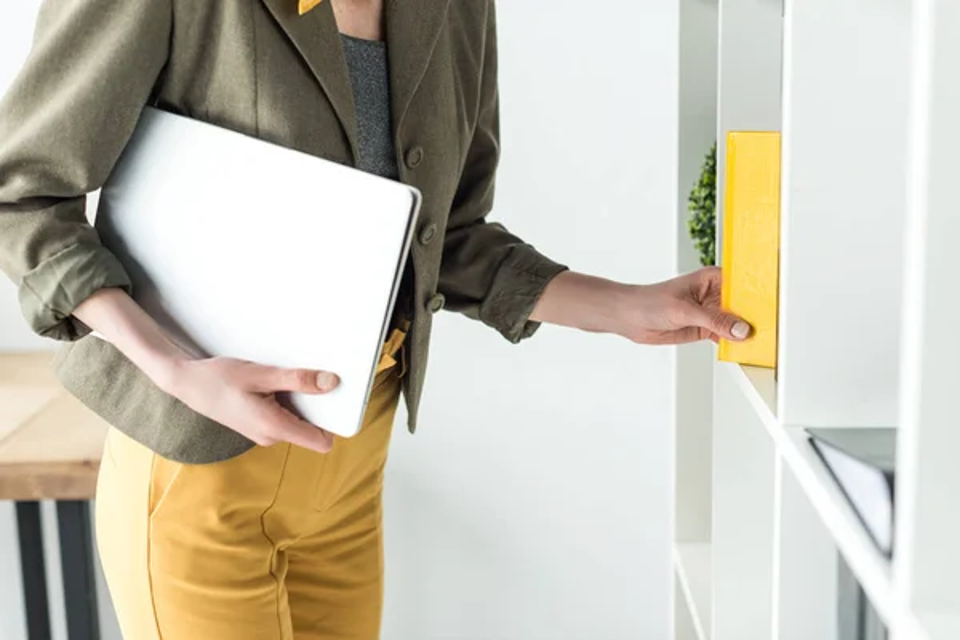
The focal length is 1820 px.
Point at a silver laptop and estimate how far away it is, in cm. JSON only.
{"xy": [260, 253], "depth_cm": 165.0}
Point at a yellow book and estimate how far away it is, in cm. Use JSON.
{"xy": [752, 244], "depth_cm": 179.2}
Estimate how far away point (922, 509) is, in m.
1.260
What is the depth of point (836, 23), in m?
1.573
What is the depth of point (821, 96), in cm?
157.7
